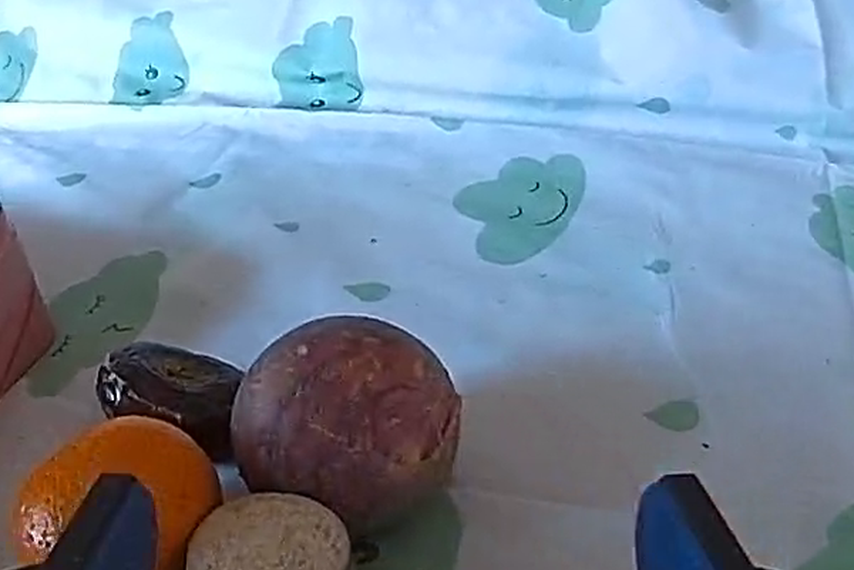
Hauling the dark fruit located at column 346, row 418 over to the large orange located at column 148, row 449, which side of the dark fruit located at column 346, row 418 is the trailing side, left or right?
right
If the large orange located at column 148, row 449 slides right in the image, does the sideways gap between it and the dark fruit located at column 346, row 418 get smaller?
yes
